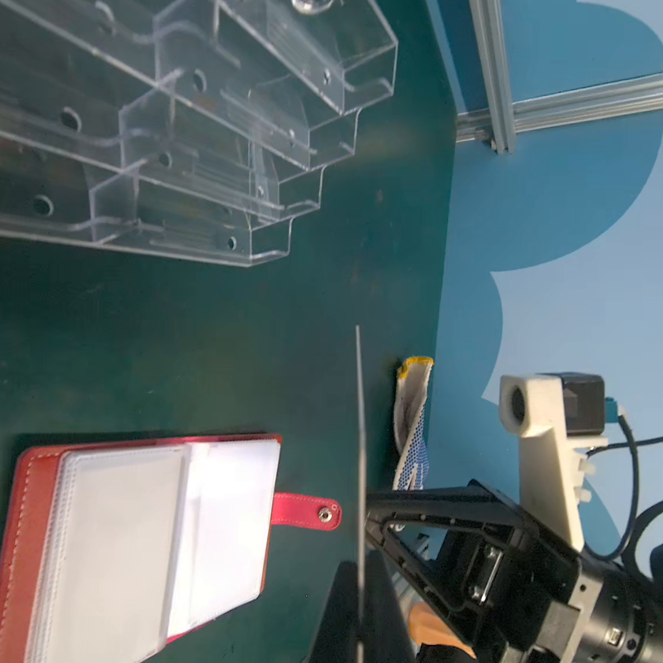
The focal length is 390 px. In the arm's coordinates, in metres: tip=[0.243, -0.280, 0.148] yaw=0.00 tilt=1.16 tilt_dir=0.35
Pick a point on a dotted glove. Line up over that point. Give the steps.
Dotted glove: at (413, 424)
Going straight down, the gripper lands at: (45, 454)
Offset right in the image ~ 0.352 m
Offset up in the image ~ -0.102 m (measured parallel to the ground, though from here the point appears above the landing spot)
Image right, in the arm's axes = (cos(yaw), sin(yaw)) = (cos(0.00), sin(0.00)) = (1.000, 0.000)
Image up, in the arm's axes = (-sin(yaw), cos(yaw)) = (0.000, 1.000)
Move = offset right * image right + offset up * image up = 0.352 * (1.000, 0.000) + (-0.102) * (0.000, 1.000) = (0.352, -0.102) m
Target = tip + move = (0.243, -0.280) + (0.352, -0.102) = (0.595, -0.382) m
Length of the move = sqrt(0.352**2 + (-0.102)**2) = 0.366 m
Lined up before the move (within 0.02 m)? 0.366 >= 0.02, so no
